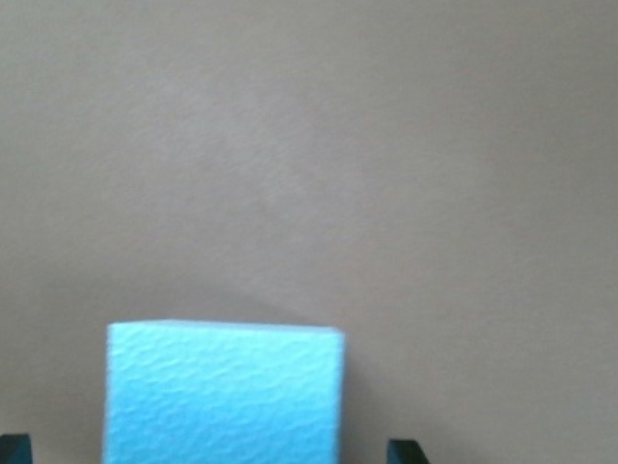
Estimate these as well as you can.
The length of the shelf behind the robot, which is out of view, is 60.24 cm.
1. Given the blue block seen at (221, 452) and pixel (428, 75), return the one farther from the camera.
pixel (428, 75)
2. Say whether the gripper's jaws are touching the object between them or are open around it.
The jaws are open, with a gap on the right side of the object.
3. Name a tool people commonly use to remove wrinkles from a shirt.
An iron
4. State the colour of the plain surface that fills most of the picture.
The surface is a brownish grey.
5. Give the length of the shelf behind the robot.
60.24 cm
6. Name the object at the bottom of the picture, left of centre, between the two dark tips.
It is a block with a textured surface.
